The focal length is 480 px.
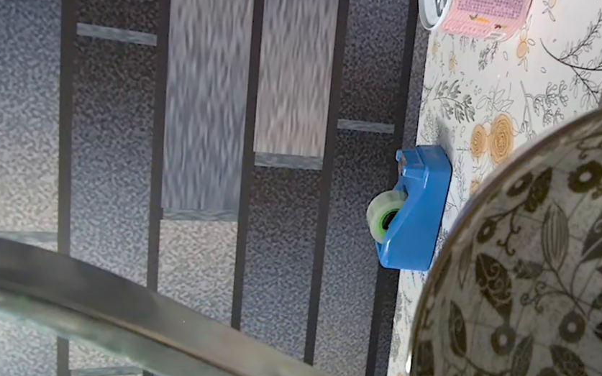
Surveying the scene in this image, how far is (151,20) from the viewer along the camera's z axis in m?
0.561

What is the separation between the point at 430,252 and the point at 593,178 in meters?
0.358

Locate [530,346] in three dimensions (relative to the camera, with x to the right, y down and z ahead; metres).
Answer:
(0.072, 0.047, 0.142)

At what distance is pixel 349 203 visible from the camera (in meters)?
0.626

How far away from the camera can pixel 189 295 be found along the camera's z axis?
0.637 m

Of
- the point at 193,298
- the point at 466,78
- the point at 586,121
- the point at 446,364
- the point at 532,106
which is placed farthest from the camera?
the point at 193,298

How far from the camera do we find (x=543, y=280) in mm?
141

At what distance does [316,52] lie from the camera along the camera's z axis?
58.0 centimetres

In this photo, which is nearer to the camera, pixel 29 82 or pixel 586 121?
pixel 586 121

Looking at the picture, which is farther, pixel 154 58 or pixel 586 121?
pixel 154 58

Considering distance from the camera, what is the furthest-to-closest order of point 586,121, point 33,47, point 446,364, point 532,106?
1. point 33,47
2. point 532,106
3. point 446,364
4. point 586,121

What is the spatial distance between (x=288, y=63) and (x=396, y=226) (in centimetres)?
23.1

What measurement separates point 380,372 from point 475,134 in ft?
1.356

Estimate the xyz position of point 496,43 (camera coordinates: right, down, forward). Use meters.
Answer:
(0.155, -0.107, 0.354)

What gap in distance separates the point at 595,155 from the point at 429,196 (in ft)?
1.084

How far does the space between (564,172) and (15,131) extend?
1.886ft

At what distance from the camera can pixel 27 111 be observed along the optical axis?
0.576 m

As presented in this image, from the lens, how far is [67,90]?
1.880ft

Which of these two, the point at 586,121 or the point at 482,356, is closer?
the point at 586,121

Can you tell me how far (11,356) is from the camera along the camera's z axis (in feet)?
2.088

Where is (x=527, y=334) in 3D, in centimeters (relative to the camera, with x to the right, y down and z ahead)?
(7.1, 4.4, 14.2)

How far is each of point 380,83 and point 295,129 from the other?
0.117 metres

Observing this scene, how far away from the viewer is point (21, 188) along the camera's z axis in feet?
1.949
